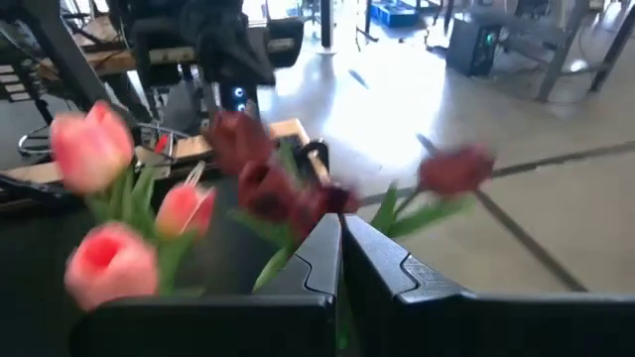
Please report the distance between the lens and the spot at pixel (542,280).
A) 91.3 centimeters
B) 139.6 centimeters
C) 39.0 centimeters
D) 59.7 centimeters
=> B
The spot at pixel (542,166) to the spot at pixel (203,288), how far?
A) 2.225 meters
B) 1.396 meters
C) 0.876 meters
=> A
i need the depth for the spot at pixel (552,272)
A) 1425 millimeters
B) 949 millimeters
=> A
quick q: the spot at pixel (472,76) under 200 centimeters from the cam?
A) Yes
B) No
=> B
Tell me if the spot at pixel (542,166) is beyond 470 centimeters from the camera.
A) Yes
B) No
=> B
